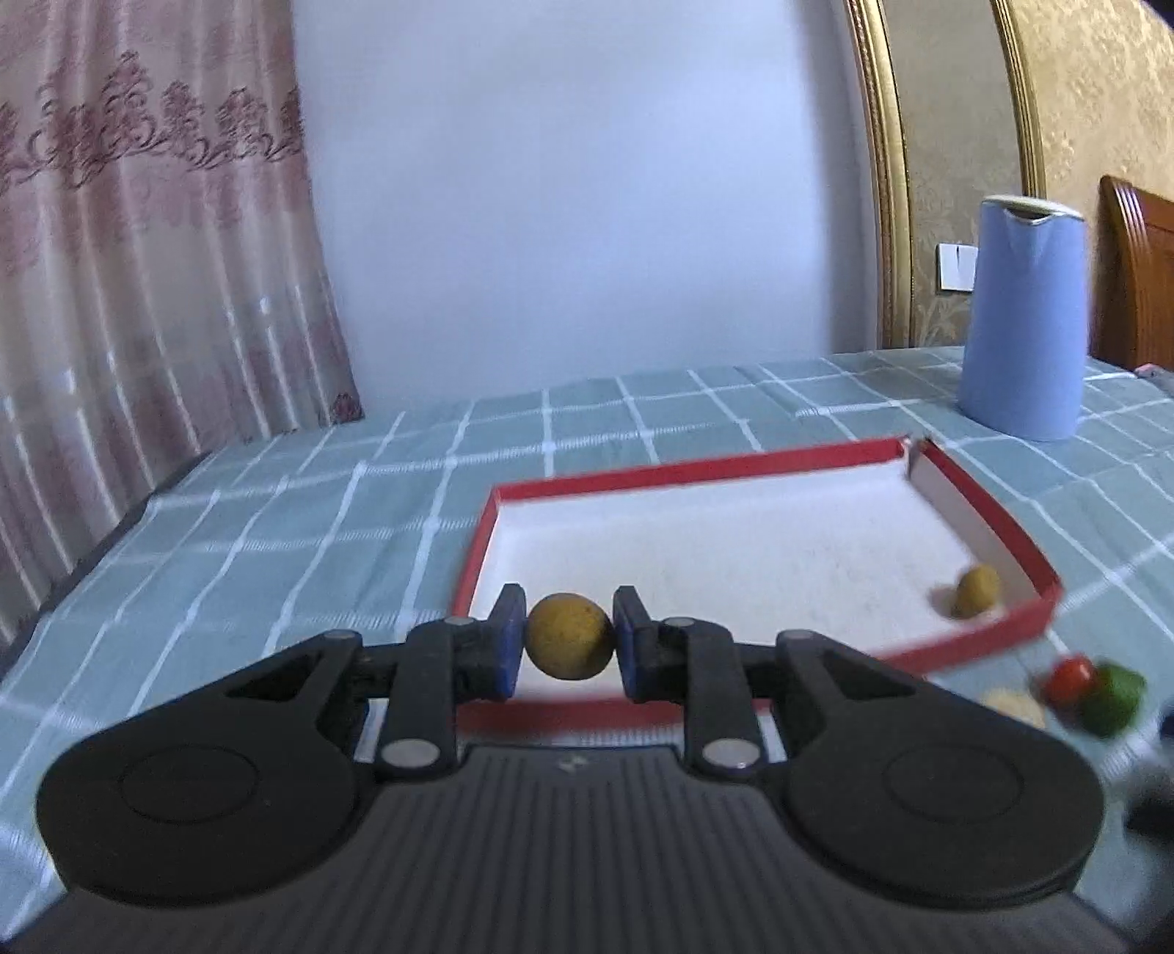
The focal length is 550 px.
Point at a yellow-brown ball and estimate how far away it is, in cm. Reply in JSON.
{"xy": [569, 646], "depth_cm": 12.3}
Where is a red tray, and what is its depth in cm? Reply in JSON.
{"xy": [984, 514], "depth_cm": 27.1}
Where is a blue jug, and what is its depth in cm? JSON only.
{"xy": [1022, 316], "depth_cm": 36.5}
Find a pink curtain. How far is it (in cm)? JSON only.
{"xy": [147, 257], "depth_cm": 68.0}
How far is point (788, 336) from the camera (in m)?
1.05
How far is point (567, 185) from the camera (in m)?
1.00
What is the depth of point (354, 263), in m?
1.15
